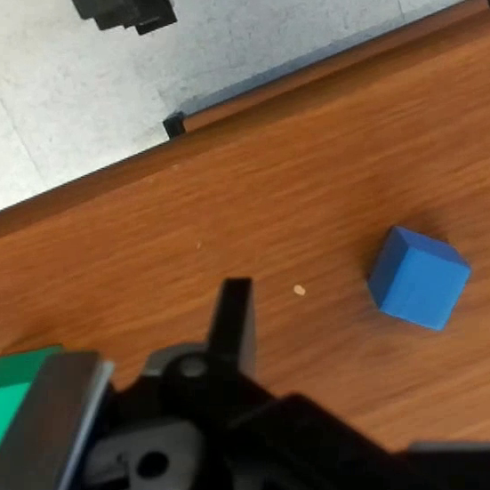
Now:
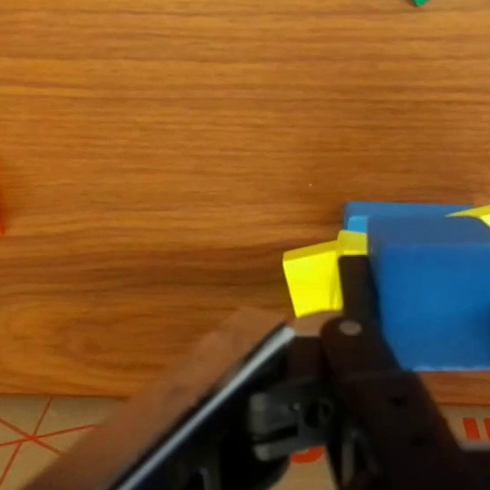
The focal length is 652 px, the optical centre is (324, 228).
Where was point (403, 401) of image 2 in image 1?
on the gripper
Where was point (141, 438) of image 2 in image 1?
on the gripper
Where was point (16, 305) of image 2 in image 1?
out of view
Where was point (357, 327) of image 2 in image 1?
on the gripper
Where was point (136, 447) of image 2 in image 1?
on the gripper
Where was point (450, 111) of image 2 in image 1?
out of view
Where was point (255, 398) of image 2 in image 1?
on the gripper
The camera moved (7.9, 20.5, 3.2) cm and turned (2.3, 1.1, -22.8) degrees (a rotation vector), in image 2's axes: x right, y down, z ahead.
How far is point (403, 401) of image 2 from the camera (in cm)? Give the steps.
Same point in image 1: it moves with the camera, so can't triangulate
Depth: about 9.9 cm
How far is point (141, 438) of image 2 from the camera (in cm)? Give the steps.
Same point in image 1: it moves with the camera, so can't triangulate
Depth: about 9.5 cm
